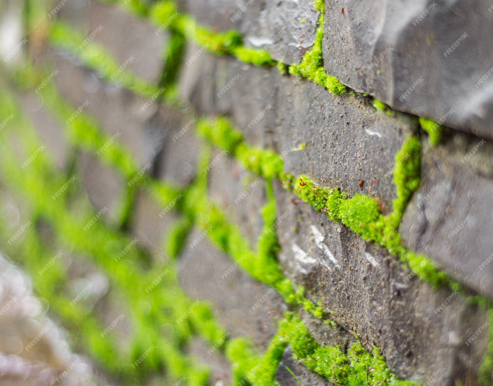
### Which one's further back, the moss clump seen at (406,176) or the rough gray rock seen at (306,122)?
the rough gray rock

### The moss growing in crevice seen at (432,131) — depth? I need it in centimeters.
It's roughly 35.6 cm from the lens.

### Measure how far the moss growing in crevice seen at (432,131) and the rough gray rock seen at (306,122) are from each other. I need it in centimeters.
They're about 12.8 cm apart.

### Compute the norm of the vector from pixel (457,96) to the moss clump seen at (406,176). I need it in centimeters.
It comes to 6.6 cm.

### Give me the range from the camera to pixel (457,96). I need it in centimeters.
Roughly 32.6 cm from the viewpoint.

